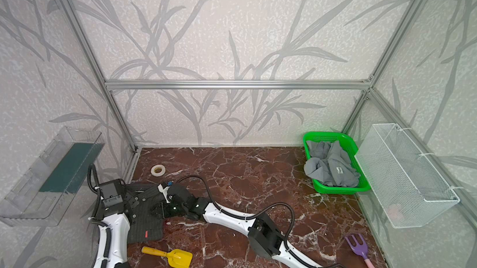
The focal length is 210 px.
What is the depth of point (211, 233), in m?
0.920
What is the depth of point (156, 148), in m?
1.249
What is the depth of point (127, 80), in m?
0.966
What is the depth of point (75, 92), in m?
0.820
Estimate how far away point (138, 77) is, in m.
0.964
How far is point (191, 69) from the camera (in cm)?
94.1
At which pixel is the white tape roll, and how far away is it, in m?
(158, 170), 1.142 m
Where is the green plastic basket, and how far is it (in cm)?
(333, 167), 104.8 cm
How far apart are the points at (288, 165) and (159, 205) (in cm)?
71.2
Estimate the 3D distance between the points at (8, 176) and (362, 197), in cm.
137.3
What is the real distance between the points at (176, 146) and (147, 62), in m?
0.480
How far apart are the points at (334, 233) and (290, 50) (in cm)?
79.5
